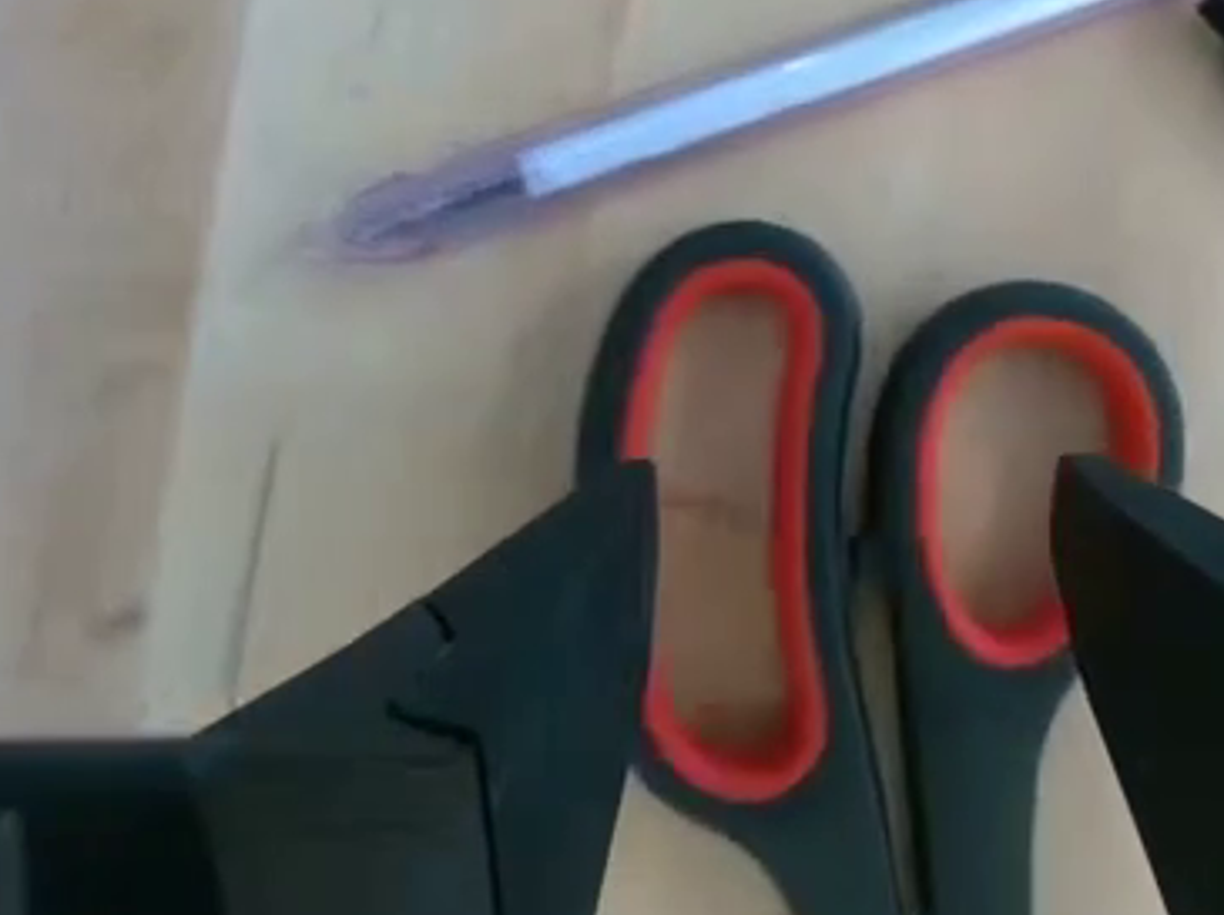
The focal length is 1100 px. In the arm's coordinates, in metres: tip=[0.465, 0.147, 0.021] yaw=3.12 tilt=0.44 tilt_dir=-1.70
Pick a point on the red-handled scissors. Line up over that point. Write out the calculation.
Red-handled scissors: pixel (907, 531)
Spot straight below the gripper: (864, 505)
Offset right in the picture ≈ 0.005 m
Offset up in the picture ≈ -0.003 m
Picture right, in the arm's axes = (cos(yaw), sin(yaw)) = (cos(3.12), sin(3.12)) = (-1.000, 0.022)
Picture up, in the arm's axes = (-sin(yaw), cos(yaw)) = (-0.022, -1.000)
Move = offset right × picture right + offset up × picture up = 0.005 × (-1.000, 0.022) + (-0.003) × (-0.022, -1.000) = (-0.005, 0.003) m
Goal = tip + move = (0.465, 0.147) + (-0.005, 0.003) = (0.460, 0.150) m
Length of the move = √((-0.005)² + 0.003²) = 0.006 m
Lined up before the move (within 0.02 m)? 0.006 < 0.02, so yes
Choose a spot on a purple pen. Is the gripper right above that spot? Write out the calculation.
Purple pen: pixel (850, 51)
Spot straight below the gripper: (864, 505)
Offset right in the picture ≈ -0.001 m
Offset up in the picture ≈ 0.054 m
Picture right, in the arm's axes = (cos(yaw), sin(yaw)) = (cos(3.12), sin(3.12)) = (-1.000, 0.022)
Picture up, in the arm's axes = (-sin(yaw), cos(yaw)) = (-0.022, -1.000)
Move = offset right × picture right + offset up × picture up = -0.001 × (-1.000, 0.022) + 0.054 × (-0.022, -1.000) = (0.000, -0.054) m
Goal = tip + move = (0.465, 0.147) + (0.000, -0.054) = (0.465, 0.093) m
Length of the move = √(0.000² + (-0.054)²) = 0.054 m
Lined up (within 0.02 m)? 0.054 ≥ 0.02, so no
